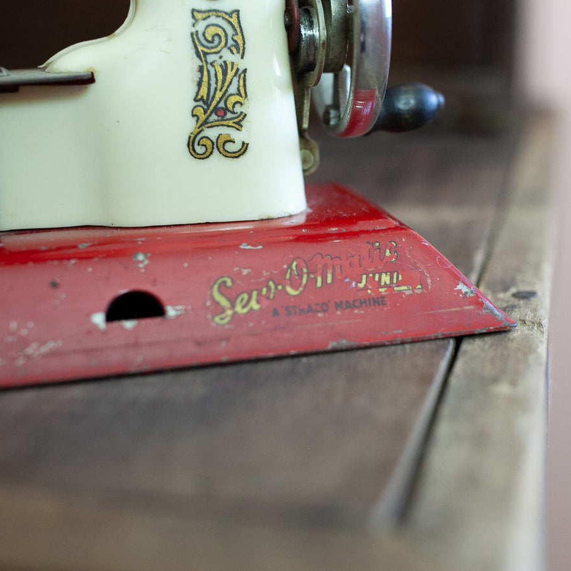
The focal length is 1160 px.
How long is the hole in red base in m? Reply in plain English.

I'd put the hole in red base at 0.012 m.

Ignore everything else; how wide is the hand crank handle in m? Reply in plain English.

Just about 0.011 m.

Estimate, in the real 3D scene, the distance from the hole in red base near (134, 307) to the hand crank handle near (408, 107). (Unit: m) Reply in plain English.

The distance is about 0.077 m.

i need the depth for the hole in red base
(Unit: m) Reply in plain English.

Looks like 0.245 m.

